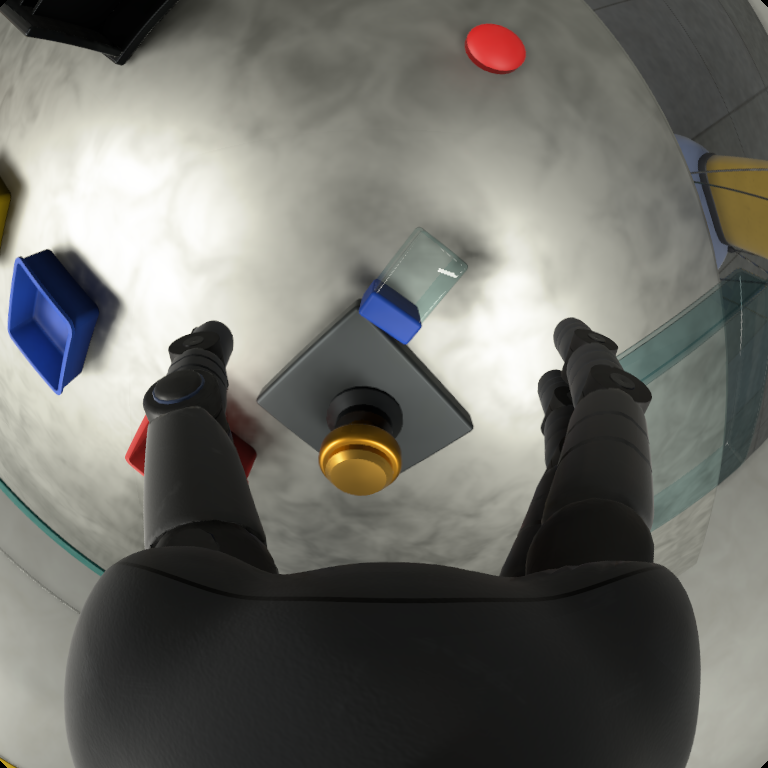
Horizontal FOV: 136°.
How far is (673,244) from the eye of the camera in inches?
7.14

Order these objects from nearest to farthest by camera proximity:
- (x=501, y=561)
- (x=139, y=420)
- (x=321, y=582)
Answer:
1. (x=321, y=582)
2. (x=139, y=420)
3. (x=501, y=561)

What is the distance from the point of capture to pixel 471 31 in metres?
0.11

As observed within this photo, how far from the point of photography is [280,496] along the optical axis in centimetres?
34.6

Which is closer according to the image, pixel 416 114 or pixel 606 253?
pixel 416 114

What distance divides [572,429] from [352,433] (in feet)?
0.46

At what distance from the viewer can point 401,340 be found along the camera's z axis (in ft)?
0.66

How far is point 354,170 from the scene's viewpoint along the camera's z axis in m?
0.18

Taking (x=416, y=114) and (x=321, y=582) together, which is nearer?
(x=321, y=582)

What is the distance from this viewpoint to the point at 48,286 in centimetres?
17.3

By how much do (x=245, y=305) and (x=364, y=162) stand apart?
135mm

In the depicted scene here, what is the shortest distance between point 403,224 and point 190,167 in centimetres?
16.3

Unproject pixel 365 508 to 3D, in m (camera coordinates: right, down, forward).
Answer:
(-0.021, 0.142, 0.352)

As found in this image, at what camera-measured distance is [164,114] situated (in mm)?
141

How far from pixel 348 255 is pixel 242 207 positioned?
0.09 meters

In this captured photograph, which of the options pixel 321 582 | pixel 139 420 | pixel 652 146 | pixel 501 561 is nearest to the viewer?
pixel 321 582

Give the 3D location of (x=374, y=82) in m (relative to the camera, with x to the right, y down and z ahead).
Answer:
(-0.006, -0.191, 0.143)

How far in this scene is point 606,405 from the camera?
0.232 feet

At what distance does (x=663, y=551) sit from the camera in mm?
498

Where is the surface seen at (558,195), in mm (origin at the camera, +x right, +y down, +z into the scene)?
(122, -132, 177)

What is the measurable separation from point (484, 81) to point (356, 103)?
0.09 m

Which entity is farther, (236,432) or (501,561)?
(501,561)

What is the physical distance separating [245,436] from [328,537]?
0.615 ft
